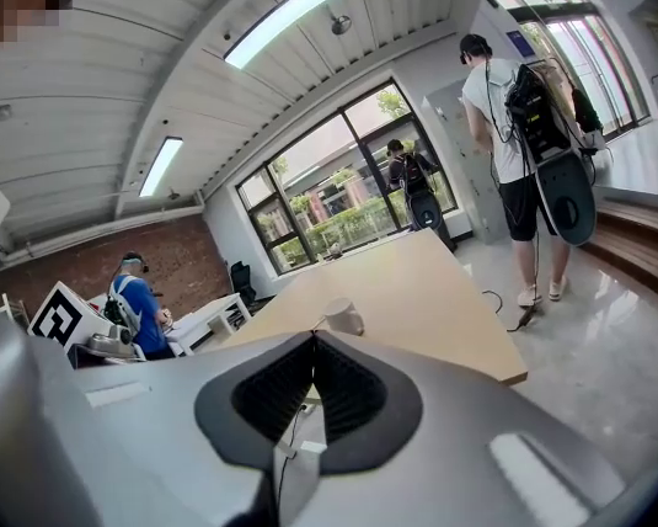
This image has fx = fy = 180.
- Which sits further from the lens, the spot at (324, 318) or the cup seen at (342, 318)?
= spot at (324, 318)
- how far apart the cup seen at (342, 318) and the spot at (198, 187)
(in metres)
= 4.08
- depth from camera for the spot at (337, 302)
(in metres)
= 0.49
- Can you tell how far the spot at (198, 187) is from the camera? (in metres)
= 3.07
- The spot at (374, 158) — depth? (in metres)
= 2.41
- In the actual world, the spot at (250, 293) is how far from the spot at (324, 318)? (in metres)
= 2.82
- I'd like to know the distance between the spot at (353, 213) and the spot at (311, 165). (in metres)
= 1.05
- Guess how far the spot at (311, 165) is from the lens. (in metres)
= 2.77
